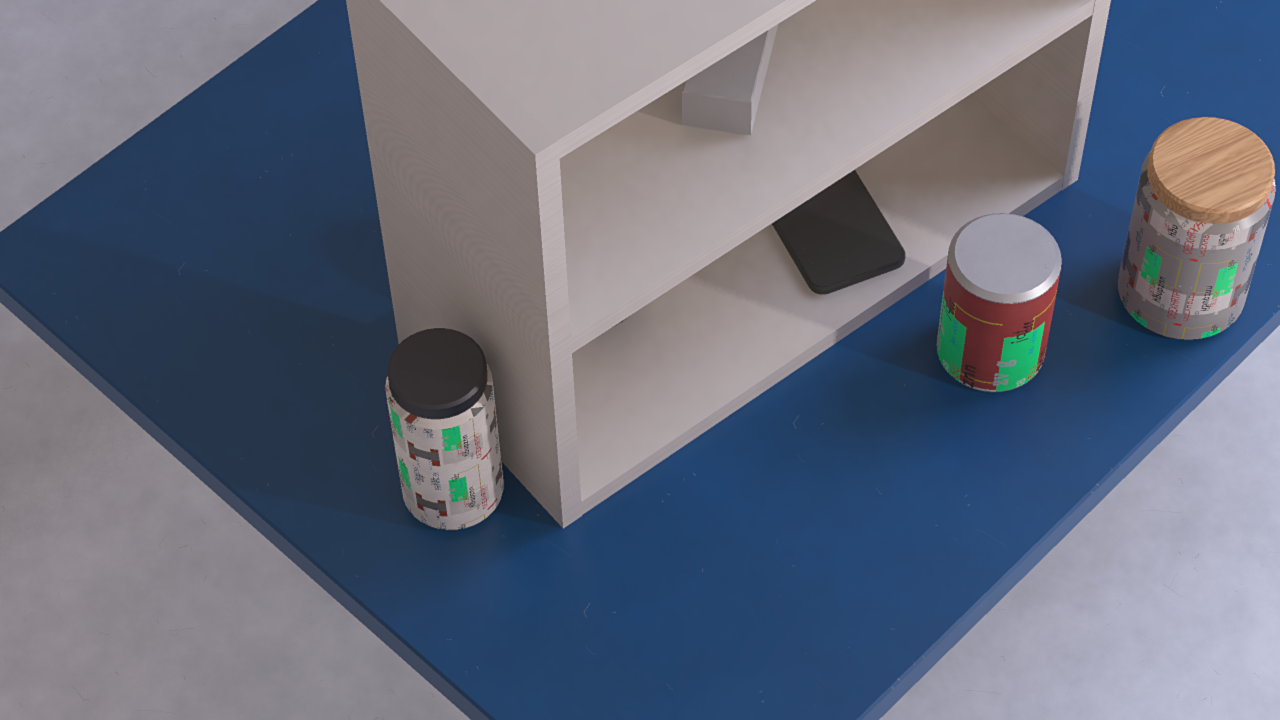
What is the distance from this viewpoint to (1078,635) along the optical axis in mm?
2451

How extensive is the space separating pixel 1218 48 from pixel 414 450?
28.01 inches

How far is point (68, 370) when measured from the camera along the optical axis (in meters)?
2.638

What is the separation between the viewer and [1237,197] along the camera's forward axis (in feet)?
5.752

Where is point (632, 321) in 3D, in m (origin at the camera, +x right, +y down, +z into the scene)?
(-0.005, -0.026, 1.861)

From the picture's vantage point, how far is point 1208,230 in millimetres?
1761

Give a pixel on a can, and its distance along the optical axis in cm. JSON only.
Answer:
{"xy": [998, 301], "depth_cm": 175.4}

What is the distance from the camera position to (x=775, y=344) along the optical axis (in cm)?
184.8

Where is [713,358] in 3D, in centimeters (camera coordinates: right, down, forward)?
(5.0, -0.1, 184.2)

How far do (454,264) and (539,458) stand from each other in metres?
0.149

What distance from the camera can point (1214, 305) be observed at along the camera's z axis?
1827 mm

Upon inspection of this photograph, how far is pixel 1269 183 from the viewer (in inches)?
69.29

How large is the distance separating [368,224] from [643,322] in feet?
0.725

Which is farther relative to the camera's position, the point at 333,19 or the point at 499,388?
the point at 333,19

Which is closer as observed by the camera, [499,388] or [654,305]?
[499,388]

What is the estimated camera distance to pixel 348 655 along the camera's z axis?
2451mm

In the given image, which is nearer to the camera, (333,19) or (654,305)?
(654,305)

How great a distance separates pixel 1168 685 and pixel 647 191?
953 mm
